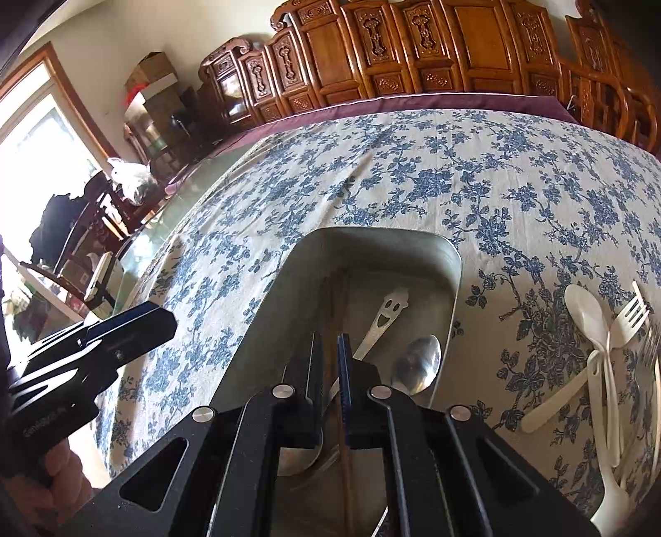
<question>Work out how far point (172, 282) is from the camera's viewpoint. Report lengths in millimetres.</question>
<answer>About 346 mm.</answer>
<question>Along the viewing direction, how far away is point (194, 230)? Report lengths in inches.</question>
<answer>It's about 16.6 in away.</answer>
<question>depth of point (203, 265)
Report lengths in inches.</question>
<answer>The depth is 13.3 in.</answer>
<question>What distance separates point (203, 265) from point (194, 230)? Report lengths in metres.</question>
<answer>Roughly 0.127 m.</answer>
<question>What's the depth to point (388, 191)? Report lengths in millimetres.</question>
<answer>Maybe 289 mm.</answer>
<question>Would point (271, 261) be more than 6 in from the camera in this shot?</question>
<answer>Yes.</answer>
